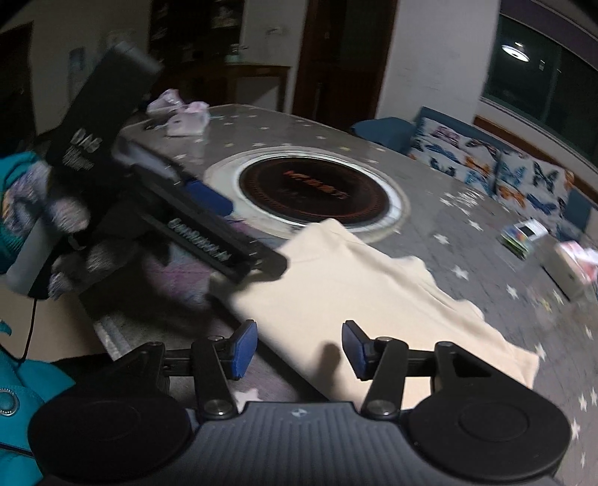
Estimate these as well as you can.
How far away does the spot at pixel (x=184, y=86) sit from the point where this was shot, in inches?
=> Looks like 110.2 inches.
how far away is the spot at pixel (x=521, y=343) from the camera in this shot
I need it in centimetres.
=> The spot at pixel (x=521, y=343) sits about 22.2 centimetres away.
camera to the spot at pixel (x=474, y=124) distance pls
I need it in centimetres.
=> Approximately 168.7 centimetres.
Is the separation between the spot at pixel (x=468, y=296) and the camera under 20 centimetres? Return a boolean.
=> False
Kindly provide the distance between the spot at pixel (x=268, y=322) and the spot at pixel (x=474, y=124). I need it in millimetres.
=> Straight line: 2340 millimetres.
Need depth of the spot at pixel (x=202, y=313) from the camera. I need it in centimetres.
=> Depth: 21.6 centimetres.
